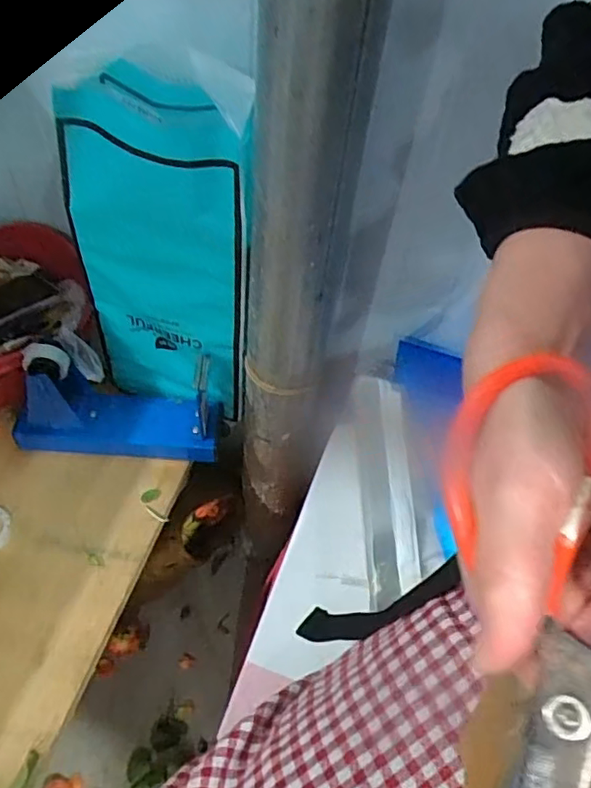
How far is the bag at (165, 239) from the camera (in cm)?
50.8
